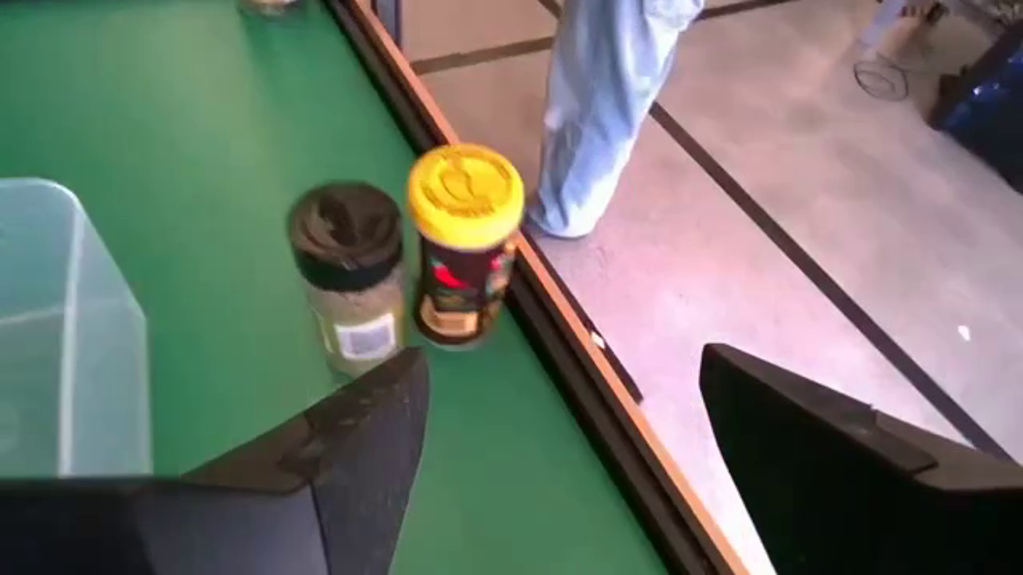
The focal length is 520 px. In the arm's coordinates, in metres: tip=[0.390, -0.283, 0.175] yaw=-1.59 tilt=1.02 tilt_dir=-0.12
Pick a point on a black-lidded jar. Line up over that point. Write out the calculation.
Black-lidded jar: pixel (350, 275)
Going straight down, the gripper lands at: (472, 546)
Gap right in the picture ≈ -0.062 m
Gap up in the picture ≈ 0.077 m
Picture right, in the arm's axes = (cos(yaw), sin(yaw)) = (cos(-1.59), sin(-1.59)) = (-0.019, -1.000)
Picture up, in the arm's axes = (-sin(yaw), cos(yaw)) = (1.000, -0.019)
Move = gap right × picture right + gap up × picture up = -0.062 × (-0.019, -1.000) + 0.077 × (1.000, -0.019) = (0.078, 0.061) m
Goal = tip + move = (0.390, -0.283) + (0.078, 0.061) = (0.468, -0.222) m
Distance to move = √(0.078² + 0.061²) = 0.099 m
Lined up already (within 0.02 m)? 0.099 ≥ 0.02, so no
